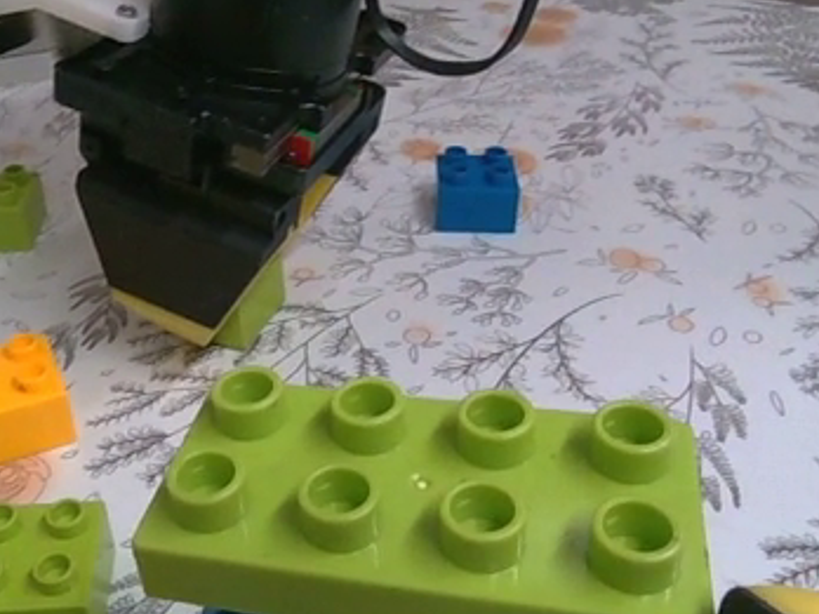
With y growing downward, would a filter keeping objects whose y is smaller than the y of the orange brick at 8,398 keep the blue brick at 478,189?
yes
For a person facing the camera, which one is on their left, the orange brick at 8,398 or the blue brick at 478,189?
the blue brick
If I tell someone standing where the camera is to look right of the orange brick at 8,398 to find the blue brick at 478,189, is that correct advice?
yes
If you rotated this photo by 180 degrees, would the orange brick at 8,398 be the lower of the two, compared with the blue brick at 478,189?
no
